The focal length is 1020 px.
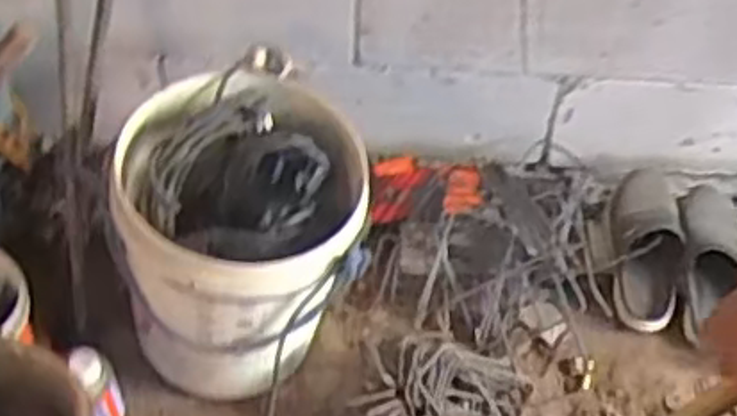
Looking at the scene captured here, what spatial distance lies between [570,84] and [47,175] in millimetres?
868

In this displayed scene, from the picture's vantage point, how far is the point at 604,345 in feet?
4.957

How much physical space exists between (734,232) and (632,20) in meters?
0.353

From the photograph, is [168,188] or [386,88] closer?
[168,188]

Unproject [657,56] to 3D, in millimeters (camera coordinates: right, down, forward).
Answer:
(416, -218, 1522)

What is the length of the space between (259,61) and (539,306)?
549 millimetres

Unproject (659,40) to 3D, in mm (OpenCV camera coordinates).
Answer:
(411, -237, 1498)

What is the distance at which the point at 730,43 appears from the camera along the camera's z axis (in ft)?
4.913

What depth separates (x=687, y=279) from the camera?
4.950 ft

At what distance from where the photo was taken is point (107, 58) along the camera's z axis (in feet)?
5.033

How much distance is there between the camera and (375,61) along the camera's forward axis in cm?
152.8

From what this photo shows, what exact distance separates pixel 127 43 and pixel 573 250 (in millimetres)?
729

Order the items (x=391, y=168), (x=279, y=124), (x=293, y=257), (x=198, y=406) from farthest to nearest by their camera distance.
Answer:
1. (x=391, y=168)
2. (x=198, y=406)
3. (x=279, y=124)
4. (x=293, y=257)

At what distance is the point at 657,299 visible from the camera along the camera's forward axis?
5.119 feet

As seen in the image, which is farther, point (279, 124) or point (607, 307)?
point (607, 307)

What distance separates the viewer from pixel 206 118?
1.275 metres

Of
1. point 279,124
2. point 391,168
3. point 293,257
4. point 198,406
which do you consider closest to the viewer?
point 293,257

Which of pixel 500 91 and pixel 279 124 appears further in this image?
pixel 500 91

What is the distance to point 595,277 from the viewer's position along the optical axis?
1546mm

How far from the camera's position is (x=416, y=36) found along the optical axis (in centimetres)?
149.3

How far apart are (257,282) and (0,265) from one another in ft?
1.355

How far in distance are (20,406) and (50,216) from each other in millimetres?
423

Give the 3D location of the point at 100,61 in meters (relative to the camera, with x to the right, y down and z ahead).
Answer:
(-0.406, -0.222, 1.545)
